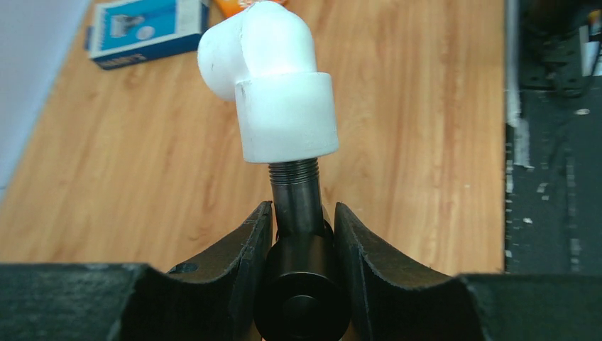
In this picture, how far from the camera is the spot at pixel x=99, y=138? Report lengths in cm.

47.5 cm

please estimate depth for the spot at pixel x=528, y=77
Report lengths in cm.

38.3 cm

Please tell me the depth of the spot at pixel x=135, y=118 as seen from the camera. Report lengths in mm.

474 mm

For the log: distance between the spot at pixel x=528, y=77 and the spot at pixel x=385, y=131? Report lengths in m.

0.190 m

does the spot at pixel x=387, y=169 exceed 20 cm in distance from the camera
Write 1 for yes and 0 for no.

1

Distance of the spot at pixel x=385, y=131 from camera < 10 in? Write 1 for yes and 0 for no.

0

